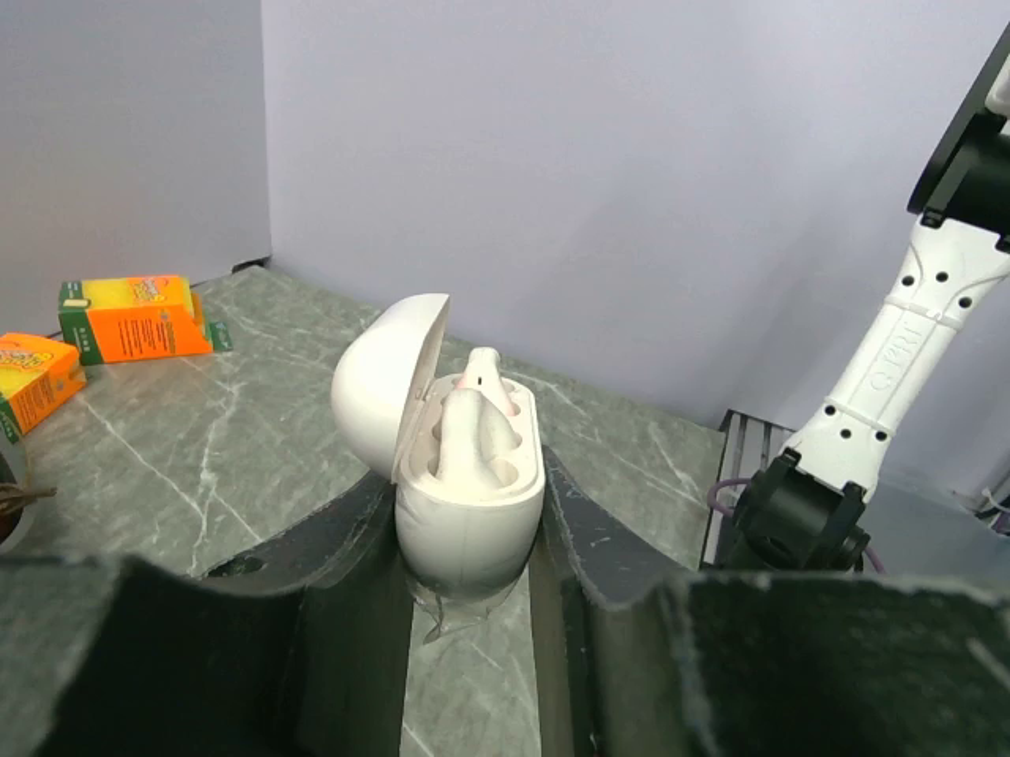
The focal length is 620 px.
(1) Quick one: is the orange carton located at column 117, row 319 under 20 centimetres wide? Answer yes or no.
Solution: yes
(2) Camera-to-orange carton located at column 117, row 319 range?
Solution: 64.6 centimetres
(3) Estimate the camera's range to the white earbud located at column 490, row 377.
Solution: 12.8 centimetres
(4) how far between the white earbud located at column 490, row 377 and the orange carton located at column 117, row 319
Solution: 66.0 centimetres
